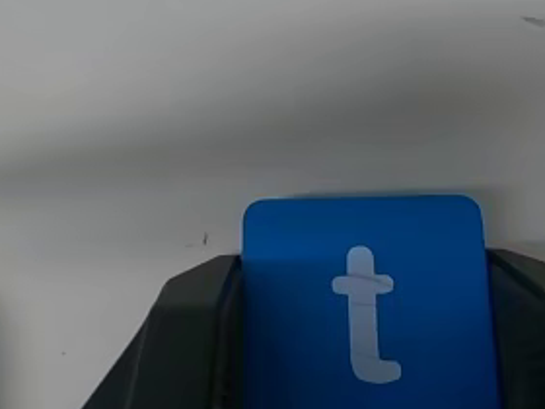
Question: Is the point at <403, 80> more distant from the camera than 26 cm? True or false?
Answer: false

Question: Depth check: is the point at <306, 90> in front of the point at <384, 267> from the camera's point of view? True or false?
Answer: false

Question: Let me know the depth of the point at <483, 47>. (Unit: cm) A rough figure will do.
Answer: 12

